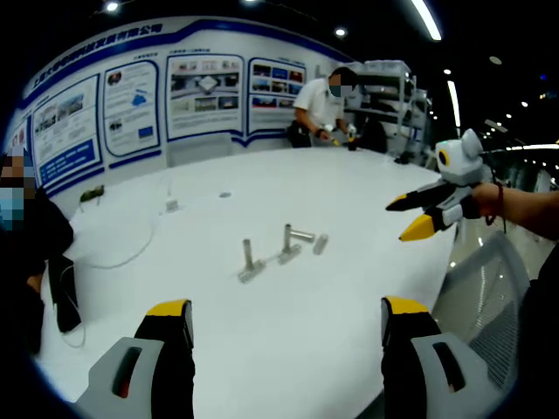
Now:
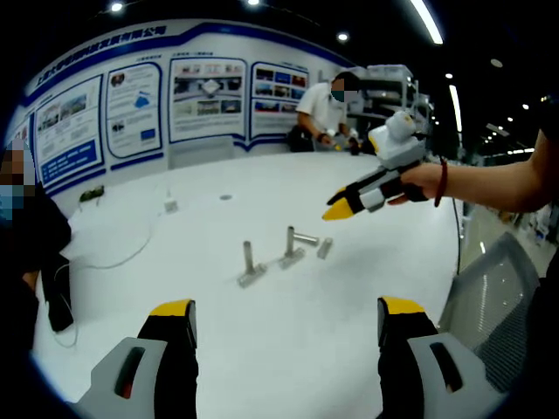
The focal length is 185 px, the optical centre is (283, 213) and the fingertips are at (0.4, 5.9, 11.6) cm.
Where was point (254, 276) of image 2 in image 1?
[254, 272]
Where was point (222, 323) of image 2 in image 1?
[223, 317]
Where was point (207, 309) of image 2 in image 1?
[208, 306]
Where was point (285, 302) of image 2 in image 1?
[283, 296]
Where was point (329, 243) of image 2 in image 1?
[325, 239]
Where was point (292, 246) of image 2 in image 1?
[289, 243]
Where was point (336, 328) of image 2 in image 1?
[334, 323]
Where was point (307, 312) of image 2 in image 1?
[304, 305]
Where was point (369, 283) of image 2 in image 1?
[365, 278]
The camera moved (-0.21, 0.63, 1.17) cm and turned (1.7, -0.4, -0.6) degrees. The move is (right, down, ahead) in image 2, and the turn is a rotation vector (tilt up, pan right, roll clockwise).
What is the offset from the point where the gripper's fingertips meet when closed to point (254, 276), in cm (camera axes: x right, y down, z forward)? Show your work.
In image 1: (254, 272)
Lens distortion: small
With the camera's turn undone = (254, 272) rotated by (-1.7, 0.4, 0.6) degrees = (254, 278)
Shift in y = 278 - 276 = 2 px, too small to triangulate
Depth by eye ≈ 27.9 cm
Right of the camera ≈ -4.6 cm
Down from the camera ≈ 9.9 cm
Offset = (right, down, depth) - fingertips = (-4.6, 9.9, 27.9) - (0.4, 5.9, 11.6) = (-5.0, 4.0, 16.3) cm
Would closing now pinch that exact spot? no
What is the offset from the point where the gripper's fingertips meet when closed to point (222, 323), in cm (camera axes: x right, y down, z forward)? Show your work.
In image 1: (223, 317)
Lens distortion: too large to triangulate
Depth by eye ≈ 20.0 cm
Right of the camera ≈ -7.9 cm
Down from the camera ≈ 14.2 cm
Offset = (right, down, depth) - fingertips = (-7.9, 14.2, 20.0) - (0.4, 5.9, 11.6) = (-8.3, 8.3, 8.4) cm
Would closing now pinch that exact spot? no
